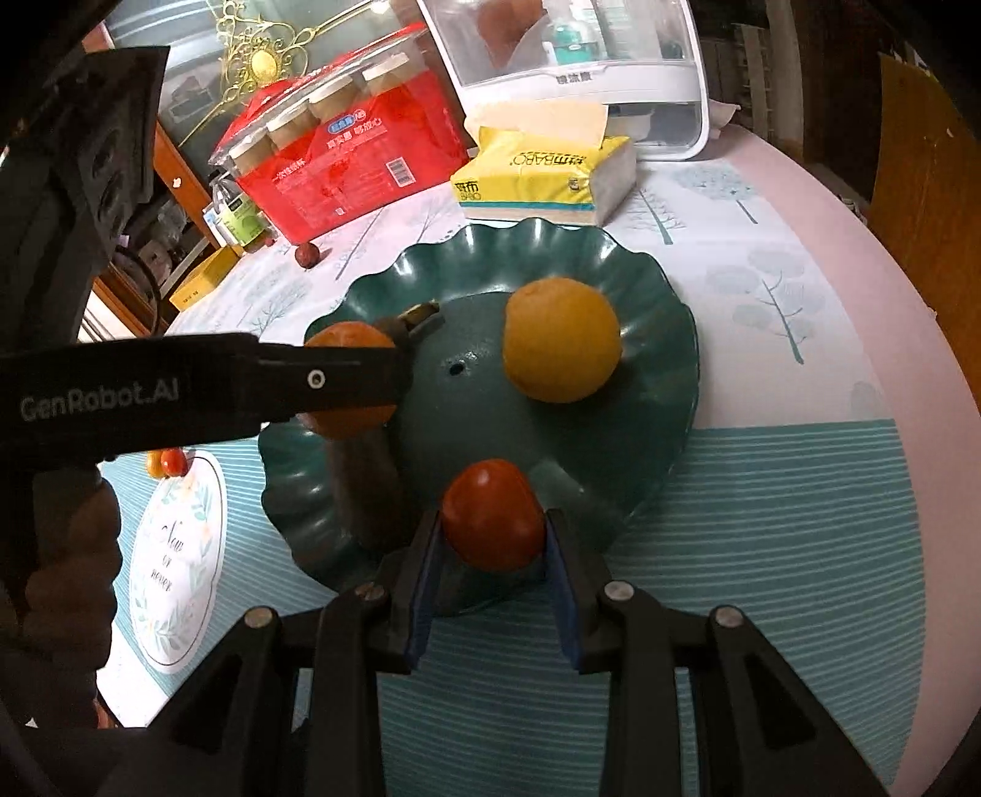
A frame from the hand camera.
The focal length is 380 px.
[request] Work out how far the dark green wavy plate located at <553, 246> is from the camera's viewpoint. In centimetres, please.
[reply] 21.5 centimetres
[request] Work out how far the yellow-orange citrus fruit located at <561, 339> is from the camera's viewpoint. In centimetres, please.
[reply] 13.7 centimetres
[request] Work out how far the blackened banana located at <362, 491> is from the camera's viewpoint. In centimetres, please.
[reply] 14.7 centimetres
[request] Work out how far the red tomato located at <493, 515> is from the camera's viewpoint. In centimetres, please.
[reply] 10.4 centimetres
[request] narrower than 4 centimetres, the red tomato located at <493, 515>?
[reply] yes
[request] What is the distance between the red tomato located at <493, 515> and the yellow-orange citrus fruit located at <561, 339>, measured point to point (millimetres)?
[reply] 71 millimetres
